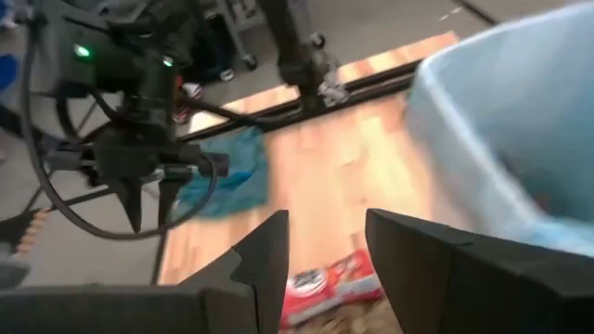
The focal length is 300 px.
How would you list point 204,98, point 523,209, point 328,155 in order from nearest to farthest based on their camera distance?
point 523,209, point 328,155, point 204,98

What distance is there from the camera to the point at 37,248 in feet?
6.19

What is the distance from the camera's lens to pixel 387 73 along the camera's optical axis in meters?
0.73

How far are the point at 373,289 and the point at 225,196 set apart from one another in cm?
34.1

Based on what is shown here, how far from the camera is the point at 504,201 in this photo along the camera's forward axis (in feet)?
0.57

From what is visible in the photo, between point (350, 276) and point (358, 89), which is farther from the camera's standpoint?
point (358, 89)

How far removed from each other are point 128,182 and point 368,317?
1.131 ft

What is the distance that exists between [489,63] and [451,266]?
0.29 meters

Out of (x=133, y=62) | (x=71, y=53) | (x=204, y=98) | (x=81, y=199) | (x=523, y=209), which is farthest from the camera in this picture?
(x=204, y=98)

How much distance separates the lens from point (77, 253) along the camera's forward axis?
1761 millimetres

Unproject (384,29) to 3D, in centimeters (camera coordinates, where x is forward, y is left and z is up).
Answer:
(237.6, -68.6, 111.2)

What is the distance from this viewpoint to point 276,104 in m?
0.80

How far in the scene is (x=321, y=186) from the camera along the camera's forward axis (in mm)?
585

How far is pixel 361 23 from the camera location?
2.54 metres

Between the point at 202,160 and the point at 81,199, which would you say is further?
the point at 81,199

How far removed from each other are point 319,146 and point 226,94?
193.6 cm

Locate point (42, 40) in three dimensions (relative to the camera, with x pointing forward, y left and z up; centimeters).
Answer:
(23.3, 20.0, 10.1)

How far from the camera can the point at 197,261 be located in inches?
21.78

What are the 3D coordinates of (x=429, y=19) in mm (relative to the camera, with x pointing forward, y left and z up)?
(2283, -1002, 1142)

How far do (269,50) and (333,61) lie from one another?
2.03 m

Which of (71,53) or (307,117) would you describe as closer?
(71,53)

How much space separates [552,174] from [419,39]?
212.4cm

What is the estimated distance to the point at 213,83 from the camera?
257.4 cm
